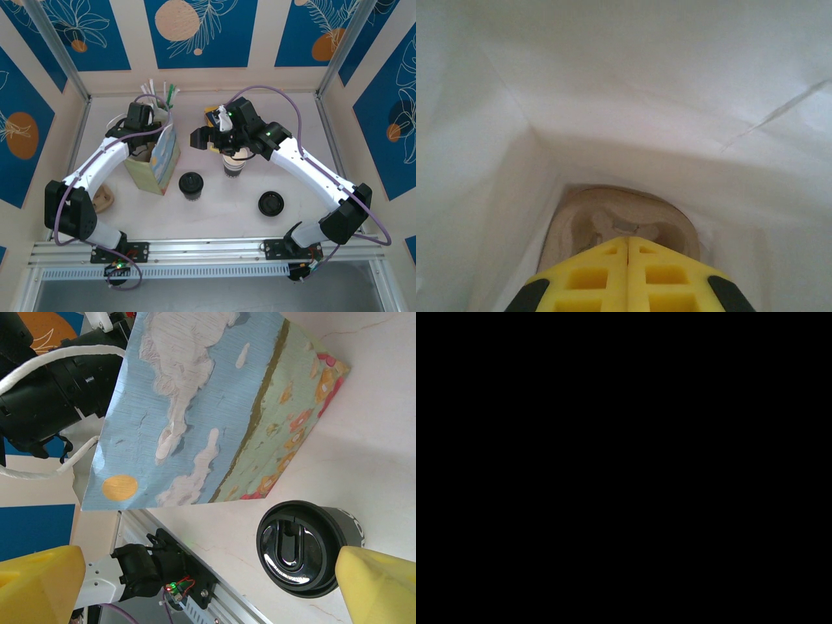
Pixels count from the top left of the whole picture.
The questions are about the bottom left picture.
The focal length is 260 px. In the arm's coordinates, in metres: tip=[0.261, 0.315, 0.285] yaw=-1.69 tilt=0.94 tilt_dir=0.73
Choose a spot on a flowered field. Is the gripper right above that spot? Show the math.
Flowered field: at (208, 409)
Where the gripper would land: (384, 515)
Gap right in the image ≈ -0.085 m
Gap up in the image ≈ 0.096 m
Image right, in the arm's axes = (cos(yaw), sin(yaw)) = (cos(-1.69), sin(-1.69)) = (-0.119, -0.993)
Image up, in the arm's axes = (-sin(yaw), cos(yaw)) = (0.993, -0.119)
Move = gap right × image right + gap up × image up = -0.085 × (-0.119, -0.993) + 0.096 × (0.993, -0.119) = (0.105, 0.073) m
Target = tip + move = (0.261, 0.315) + (0.105, 0.073) = (0.366, 0.388) m
Distance to move = √(0.105² + 0.073²) = 0.128 m
Lined up (within 0.02 m)? 0.128 ≥ 0.02, so no
